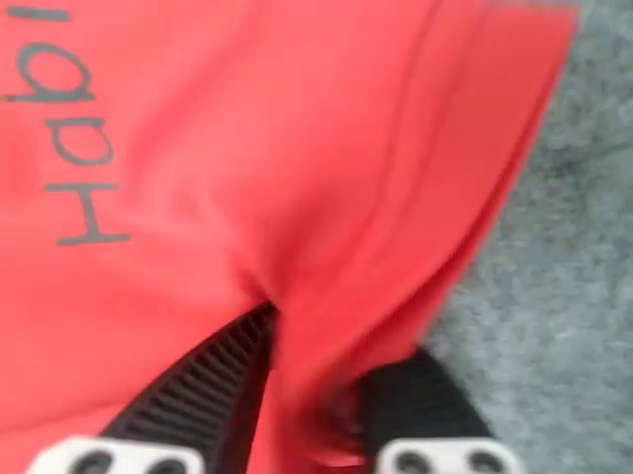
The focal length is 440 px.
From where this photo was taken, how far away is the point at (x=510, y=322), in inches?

around 4.8 in

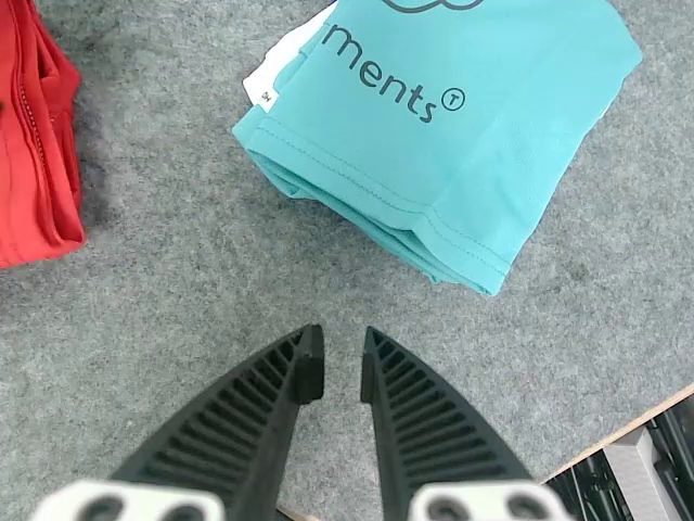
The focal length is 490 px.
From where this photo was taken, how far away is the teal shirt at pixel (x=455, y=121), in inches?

around 9.4 in

